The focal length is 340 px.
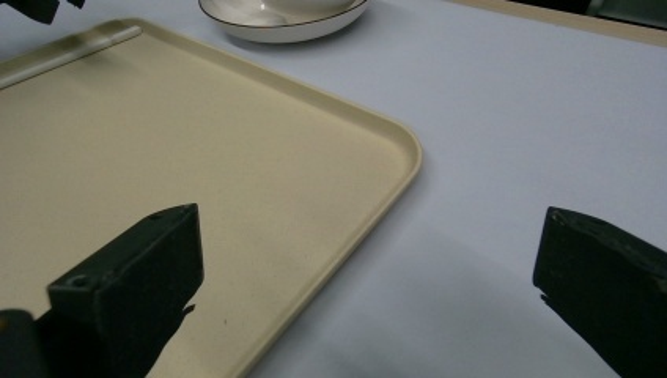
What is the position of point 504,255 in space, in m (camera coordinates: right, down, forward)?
(0.088, 0.035, 0.176)

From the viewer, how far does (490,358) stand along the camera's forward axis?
145 mm

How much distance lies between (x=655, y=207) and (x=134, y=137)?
33.5 centimetres

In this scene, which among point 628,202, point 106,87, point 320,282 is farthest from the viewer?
point 106,87

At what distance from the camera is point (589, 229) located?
0.073 metres

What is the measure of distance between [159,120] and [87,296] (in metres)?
0.236

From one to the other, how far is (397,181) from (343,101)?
0.248 feet

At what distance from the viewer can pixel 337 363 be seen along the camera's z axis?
0.485 feet

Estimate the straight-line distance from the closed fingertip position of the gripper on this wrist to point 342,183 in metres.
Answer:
0.097

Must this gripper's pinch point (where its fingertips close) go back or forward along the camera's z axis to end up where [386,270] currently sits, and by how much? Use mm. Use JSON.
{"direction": "forward", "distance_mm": 63}

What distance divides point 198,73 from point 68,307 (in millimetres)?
284

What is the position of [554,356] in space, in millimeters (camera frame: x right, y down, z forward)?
(94, 71, 143)

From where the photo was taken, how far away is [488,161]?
0.720ft

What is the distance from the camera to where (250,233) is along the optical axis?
0.190 meters

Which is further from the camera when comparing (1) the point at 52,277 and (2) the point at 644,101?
(2) the point at 644,101

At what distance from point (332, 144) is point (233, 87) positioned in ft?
0.365

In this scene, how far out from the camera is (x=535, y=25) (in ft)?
1.082

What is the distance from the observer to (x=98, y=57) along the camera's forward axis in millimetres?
335

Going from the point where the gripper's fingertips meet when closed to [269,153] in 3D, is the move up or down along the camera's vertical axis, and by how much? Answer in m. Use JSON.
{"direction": "up", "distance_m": 0.030}

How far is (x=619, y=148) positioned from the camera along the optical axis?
220mm

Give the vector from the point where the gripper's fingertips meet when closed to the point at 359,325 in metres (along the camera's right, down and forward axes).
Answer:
(0.003, 0.057, 0.045)

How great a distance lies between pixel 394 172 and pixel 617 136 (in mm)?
157

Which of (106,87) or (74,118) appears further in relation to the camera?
(106,87)

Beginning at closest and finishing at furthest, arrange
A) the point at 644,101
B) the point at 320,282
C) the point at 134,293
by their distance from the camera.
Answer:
1. the point at 134,293
2. the point at 320,282
3. the point at 644,101

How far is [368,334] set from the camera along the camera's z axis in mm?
155

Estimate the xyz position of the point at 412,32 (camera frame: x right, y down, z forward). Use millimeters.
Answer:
(79, -154, 337)

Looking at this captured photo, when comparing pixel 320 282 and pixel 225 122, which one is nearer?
pixel 320 282
